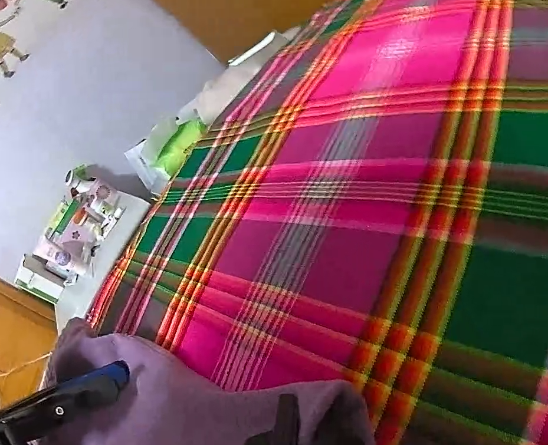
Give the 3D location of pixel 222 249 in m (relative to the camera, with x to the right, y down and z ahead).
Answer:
(-0.032, 0.016, 0.224)

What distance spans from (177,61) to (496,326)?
141.1 centimetres

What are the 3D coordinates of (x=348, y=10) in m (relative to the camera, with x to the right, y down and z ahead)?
(0.078, -0.255, 0.366)

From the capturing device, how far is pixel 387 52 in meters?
0.244

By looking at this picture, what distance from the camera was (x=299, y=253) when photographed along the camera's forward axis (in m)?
0.175

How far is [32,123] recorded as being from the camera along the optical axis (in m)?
0.996

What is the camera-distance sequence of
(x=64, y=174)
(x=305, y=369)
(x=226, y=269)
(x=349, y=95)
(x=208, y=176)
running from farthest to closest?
1. (x=64, y=174)
2. (x=208, y=176)
3. (x=349, y=95)
4. (x=226, y=269)
5. (x=305, y=369)

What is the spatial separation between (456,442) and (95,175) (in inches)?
51.28

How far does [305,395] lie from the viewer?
113mm

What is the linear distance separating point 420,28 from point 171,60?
4.008 feet

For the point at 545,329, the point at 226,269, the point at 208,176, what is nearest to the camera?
the point at 545,329

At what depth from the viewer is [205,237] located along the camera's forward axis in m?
0.248

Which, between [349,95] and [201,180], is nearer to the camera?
[349,95]

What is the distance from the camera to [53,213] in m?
1.089

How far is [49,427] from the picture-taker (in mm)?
154

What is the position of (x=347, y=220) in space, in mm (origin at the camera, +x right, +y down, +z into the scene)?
(34, -1, 167)

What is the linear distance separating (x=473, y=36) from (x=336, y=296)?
19.9 centimetres

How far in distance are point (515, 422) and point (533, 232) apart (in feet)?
0.218

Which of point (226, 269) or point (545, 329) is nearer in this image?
point (545, 329)

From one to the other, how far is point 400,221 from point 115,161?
1.243 m

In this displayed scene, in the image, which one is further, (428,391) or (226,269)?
(226,269)

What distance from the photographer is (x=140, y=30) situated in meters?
1.146

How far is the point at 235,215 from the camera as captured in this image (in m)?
0.236
